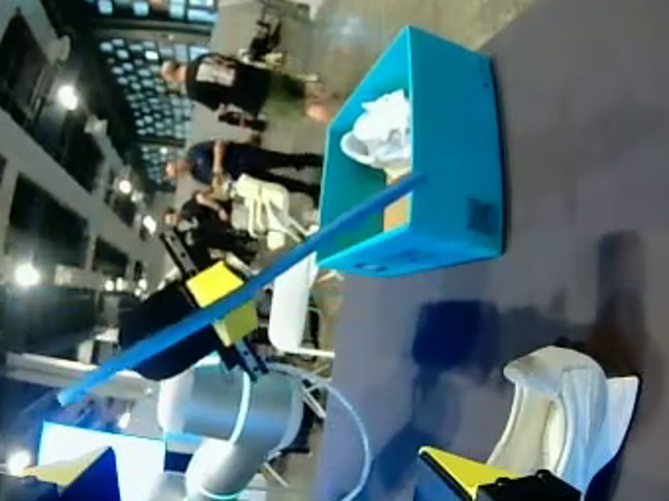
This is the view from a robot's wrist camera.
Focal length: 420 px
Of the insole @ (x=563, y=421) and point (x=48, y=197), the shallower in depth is the insole @ (x=563, y=421).
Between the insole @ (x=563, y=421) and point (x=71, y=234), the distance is 24.9 feet.
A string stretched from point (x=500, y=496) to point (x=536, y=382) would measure 0.8 feet.
